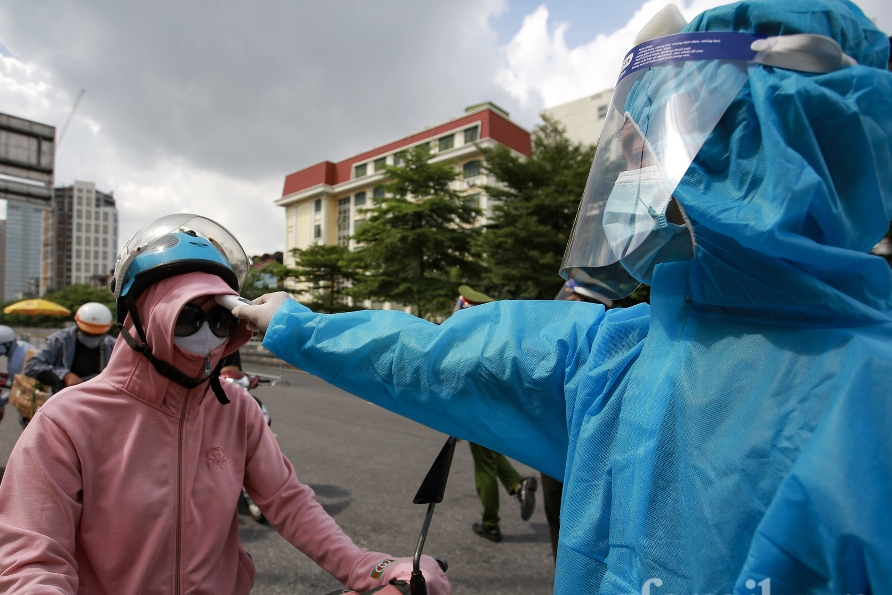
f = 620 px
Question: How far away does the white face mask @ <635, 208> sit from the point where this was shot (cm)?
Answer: 73.5 centimeters.

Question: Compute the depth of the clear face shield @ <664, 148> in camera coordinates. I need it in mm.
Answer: 686 millimeters.

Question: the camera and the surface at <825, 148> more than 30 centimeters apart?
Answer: Yes.

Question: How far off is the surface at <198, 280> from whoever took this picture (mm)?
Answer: 933 millimeters.

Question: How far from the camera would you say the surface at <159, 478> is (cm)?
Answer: 94.2 centimeters.

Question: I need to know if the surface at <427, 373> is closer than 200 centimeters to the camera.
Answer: Yes.

